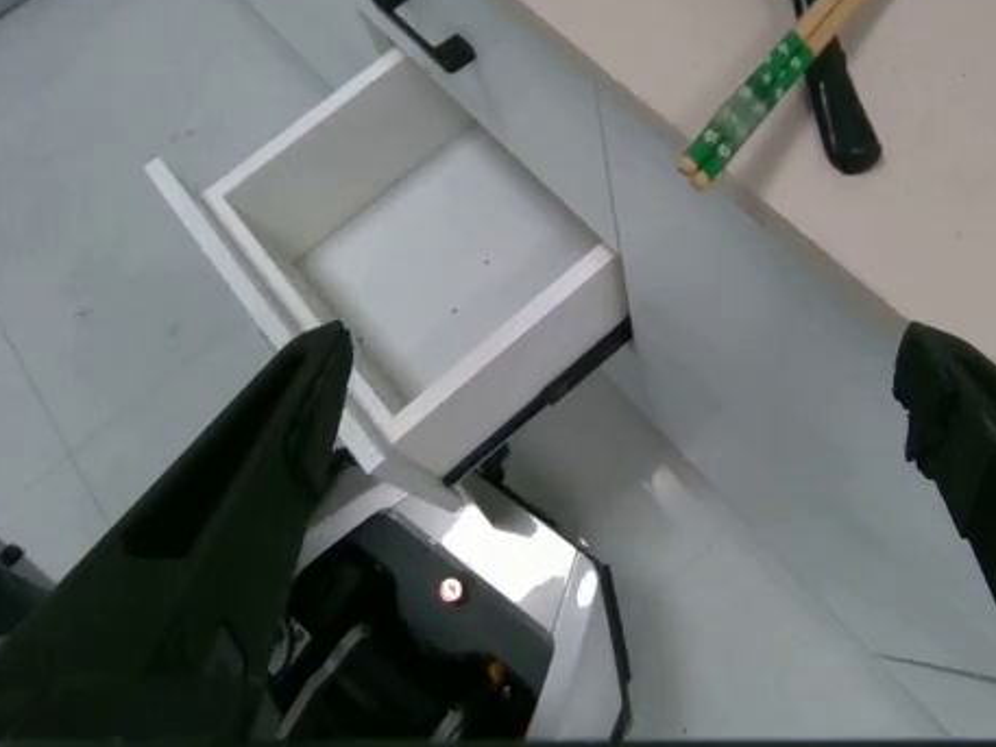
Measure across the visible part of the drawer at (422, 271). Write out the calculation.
True size ≈ 35.5 cm
Endpoints: (306, 113), (528, 415)
Size in pixels = √((528 - 306)² + (415 - 113)²) = 375 px
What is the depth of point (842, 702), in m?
0.877
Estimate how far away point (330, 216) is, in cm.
76.3
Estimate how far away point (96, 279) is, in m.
1.240
